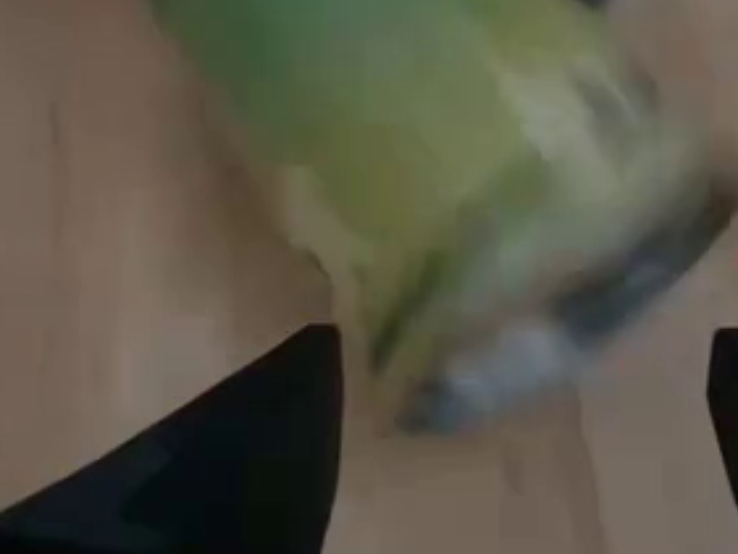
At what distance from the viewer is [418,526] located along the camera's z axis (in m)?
0.165

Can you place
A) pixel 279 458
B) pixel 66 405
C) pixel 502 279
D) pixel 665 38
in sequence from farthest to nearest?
1. pixel 665 38
2. pixel 66 405
3. pixel 502 279
4. pixel 279 458

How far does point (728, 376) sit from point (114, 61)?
0.156 metres

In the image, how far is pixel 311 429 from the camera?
0.301 feet

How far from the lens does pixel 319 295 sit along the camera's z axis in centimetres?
18.3

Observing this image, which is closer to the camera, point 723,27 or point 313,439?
point 313,439

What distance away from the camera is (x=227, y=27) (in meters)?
0.141

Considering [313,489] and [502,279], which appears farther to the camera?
[502,279]

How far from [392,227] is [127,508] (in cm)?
6.8

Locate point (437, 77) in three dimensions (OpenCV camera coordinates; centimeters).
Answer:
(1.0, -2.9, 12.4)

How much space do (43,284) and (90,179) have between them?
25mm

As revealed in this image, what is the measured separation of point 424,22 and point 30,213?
3.79 inches

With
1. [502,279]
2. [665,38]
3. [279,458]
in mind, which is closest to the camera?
[279,458]

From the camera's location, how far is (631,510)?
0.570 feet

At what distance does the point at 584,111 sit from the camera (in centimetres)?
12.1

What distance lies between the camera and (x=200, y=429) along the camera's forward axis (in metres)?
0.078

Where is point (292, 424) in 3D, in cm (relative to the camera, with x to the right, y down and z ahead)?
(-0.7, 1.4, 8.5)

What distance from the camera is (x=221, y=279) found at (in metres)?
0.181

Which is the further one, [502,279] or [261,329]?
[261,329]

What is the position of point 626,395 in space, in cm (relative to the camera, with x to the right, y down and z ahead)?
(5.7, 2.6, 18.5)

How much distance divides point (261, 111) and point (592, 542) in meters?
0.106

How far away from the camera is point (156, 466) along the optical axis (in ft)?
0.231

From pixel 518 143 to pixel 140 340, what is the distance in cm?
9.0
